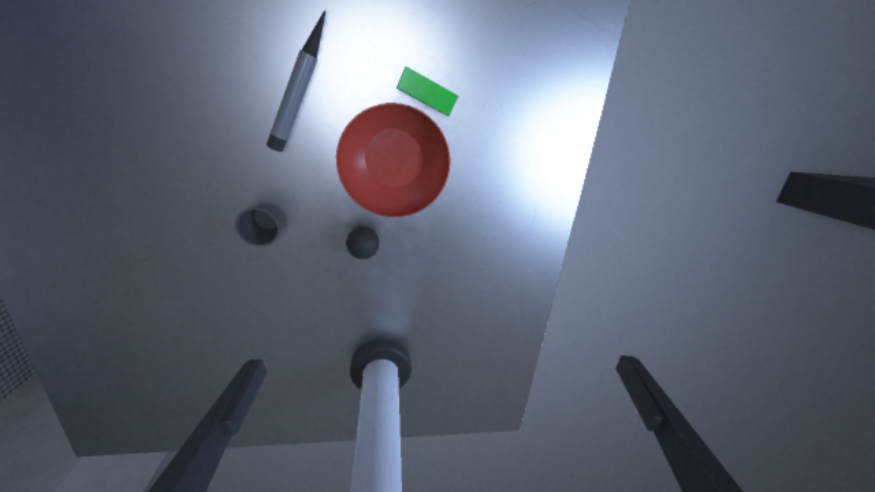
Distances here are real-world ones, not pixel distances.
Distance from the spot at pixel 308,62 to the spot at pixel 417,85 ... 109 mm
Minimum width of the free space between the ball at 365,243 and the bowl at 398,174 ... 26 mm
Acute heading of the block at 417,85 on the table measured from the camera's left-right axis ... 27°
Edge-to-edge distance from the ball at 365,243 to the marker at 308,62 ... 114 mm
